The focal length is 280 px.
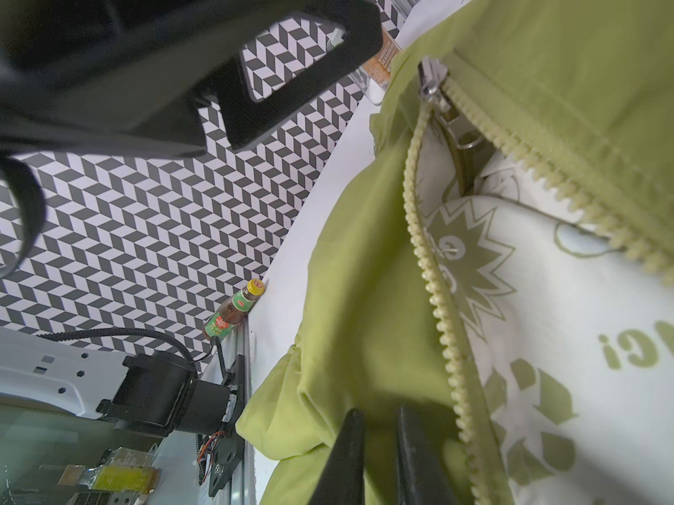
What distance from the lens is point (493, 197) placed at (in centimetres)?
9.1

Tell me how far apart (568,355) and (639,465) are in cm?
2.4

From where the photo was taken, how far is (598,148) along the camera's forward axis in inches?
2.25

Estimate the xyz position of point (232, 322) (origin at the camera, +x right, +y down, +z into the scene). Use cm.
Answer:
(-21.0, 13.7, 60.2)

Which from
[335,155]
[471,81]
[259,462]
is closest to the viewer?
[471,81]

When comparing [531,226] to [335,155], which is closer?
[531,226]

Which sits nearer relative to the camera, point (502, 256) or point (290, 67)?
point (502, 256)

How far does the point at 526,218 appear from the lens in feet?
0.249

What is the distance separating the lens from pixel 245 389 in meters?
0.429

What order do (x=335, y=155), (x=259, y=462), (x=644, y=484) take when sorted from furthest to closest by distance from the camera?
(x=335, y=155) > (x=259, y=462) > (x=644, y=484)

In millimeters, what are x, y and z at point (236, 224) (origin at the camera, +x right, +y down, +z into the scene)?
(-217, -55, 648)

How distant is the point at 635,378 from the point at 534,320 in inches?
0.87

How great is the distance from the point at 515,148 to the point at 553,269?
0.104ft

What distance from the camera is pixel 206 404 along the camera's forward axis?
0.391m

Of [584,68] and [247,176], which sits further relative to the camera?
[247,176]

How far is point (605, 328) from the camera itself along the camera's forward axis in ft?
0.193

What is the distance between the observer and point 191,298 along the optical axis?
2.194 ft

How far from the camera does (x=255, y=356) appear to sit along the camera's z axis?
0.452m

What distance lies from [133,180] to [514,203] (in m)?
0.659

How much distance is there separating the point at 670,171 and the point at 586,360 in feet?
0.137

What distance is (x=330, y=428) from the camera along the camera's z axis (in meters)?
0.096

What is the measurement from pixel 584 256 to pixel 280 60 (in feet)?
2.135

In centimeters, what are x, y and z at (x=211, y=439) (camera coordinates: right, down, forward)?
(-16.3, 23.1, 38.3)
